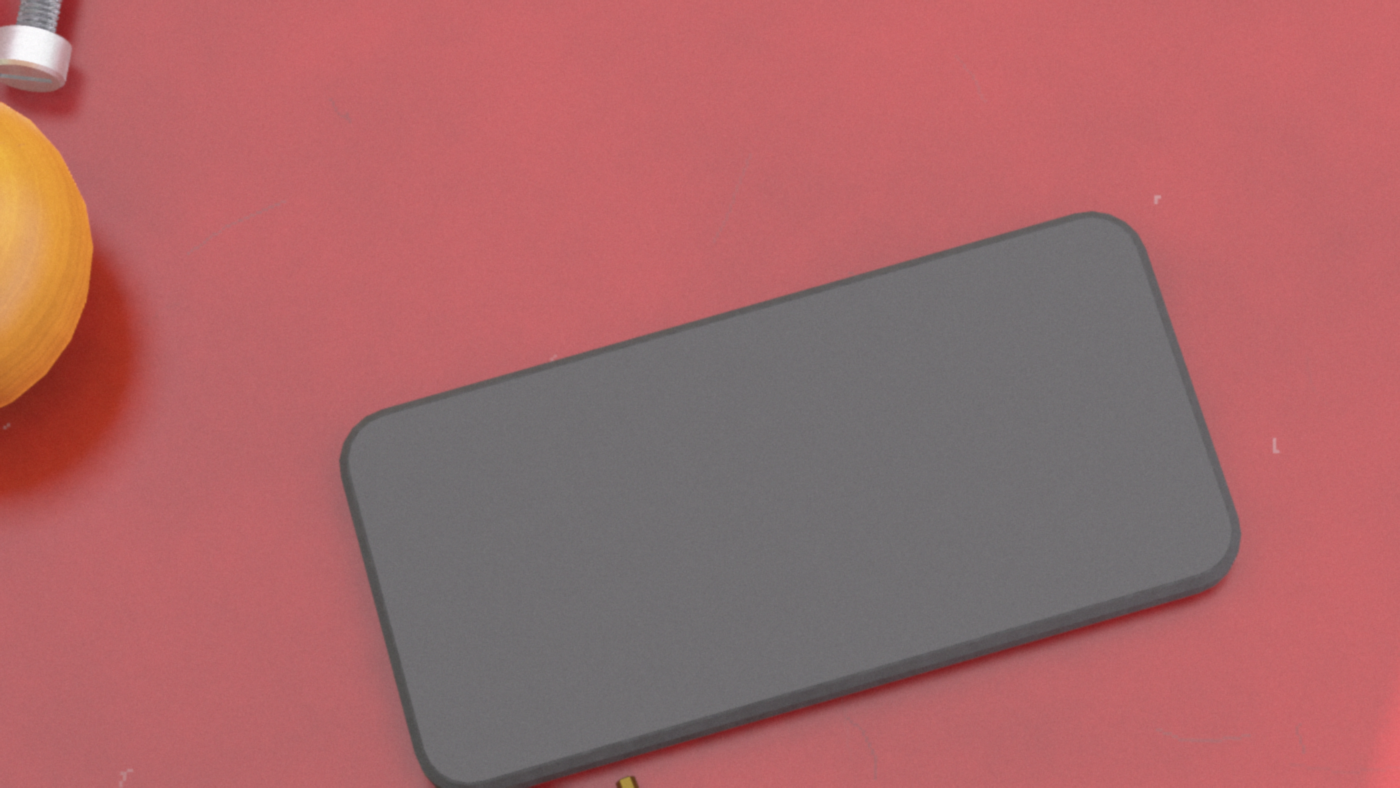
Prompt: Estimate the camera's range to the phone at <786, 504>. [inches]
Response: around 26.9 inches

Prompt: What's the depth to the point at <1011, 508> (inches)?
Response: around 26.8 inches

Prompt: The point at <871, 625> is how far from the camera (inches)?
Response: around 26.6 inches

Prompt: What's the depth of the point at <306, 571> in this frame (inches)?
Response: around 27.2 inches

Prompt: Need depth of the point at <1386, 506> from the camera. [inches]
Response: around 27.0 inches

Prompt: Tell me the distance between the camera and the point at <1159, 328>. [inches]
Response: around 27.2 inches

